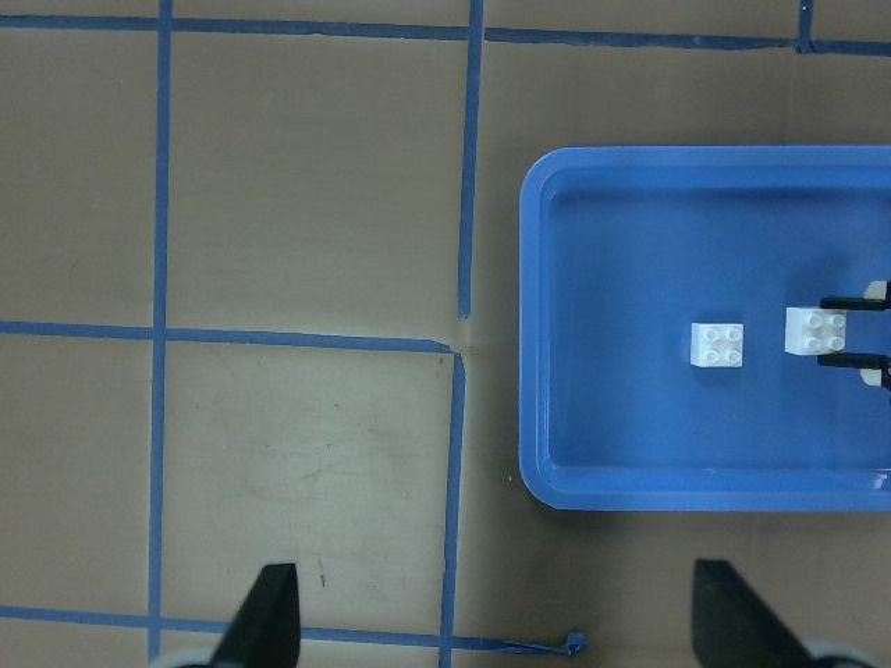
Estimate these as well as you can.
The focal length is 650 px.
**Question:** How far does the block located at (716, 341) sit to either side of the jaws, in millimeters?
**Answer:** Right 182 mm.

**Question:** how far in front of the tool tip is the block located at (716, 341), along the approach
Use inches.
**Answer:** 12.7 in.

